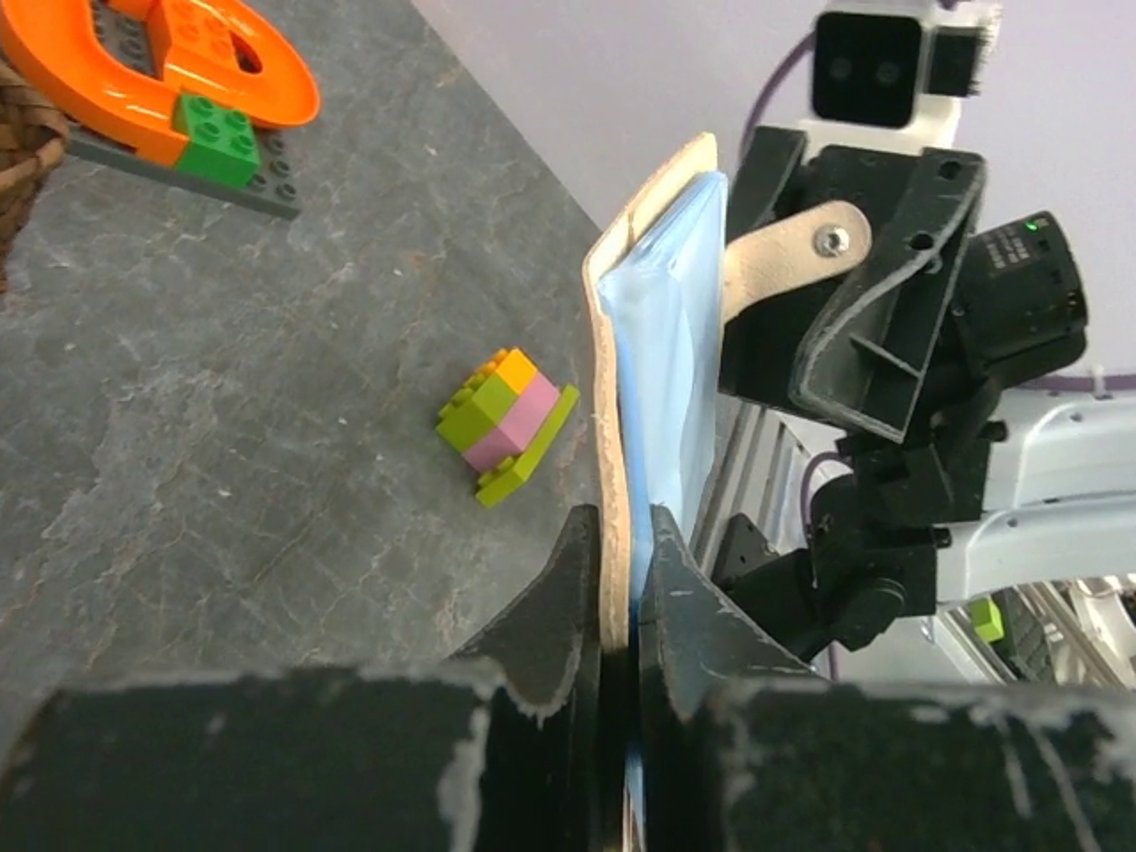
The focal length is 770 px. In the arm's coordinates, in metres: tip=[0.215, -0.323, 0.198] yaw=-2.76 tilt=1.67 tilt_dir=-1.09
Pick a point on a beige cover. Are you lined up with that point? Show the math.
Beige cover: at (776, 265)
Spot straight below the gripper: (212, 803)
Gap right in the image: about 0.037 m
Gap up in the image: about 0.107 m
Image right, in the arm's axes = (cos(yaw), sin(yaw)) = (cos(-2.76), sin(-2.76)) = (-0.928, -0.372)
Image up, in the arm's axes = (-sin(yaw), cos(yaw)) = (0.372, -0.928)
Move = gap right * image right + gap up * image up = 0.037 * (-0.928, -0.372) + 0.107 * (0.372, -0.928) = (0.005, -0.113) m
New position = tip + move = (0.215, -0.323) + (0.005, -0.113) = (0.220, -0.436) m
Distance to move = sqrt(0.005^2 + (-0.113)^2) = 0.113 m
Lined up (within 0.02 m)? 0.113 >= 0.02, so no
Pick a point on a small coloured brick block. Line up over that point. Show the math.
Small coloured brick block: at (504, 442)
Spot straight below the gripper: (212, 803)
Gap right in the image: about 0.065 m
Gap up in the image: about 0.189 m
Image right, in the arm's axes = (cos(yaw), sin(yaw)) = (cos(-2.76), sin(-2.76)) = (-0.928, -0.372)
Image up, in the arm's axes = (-sin(yaw), cos(yaw)) = (0.372, -0.928)
Move = gap right * image right + gap up * image up = 0.065 * (-0.928, -0.372) + 0.189 * (0.372, -0.928) = (0.010, -0.200) m
New position = tip + move = (0.215, -0.323) + (0.010, -0.200) = (0.225, -0.523) m
Distance to move = sqrt(0.010^2 + (-0.200)^2) = 0.200 m
Lined up before moving (within 0.02 m)? 0.200 >= 0.02, so no
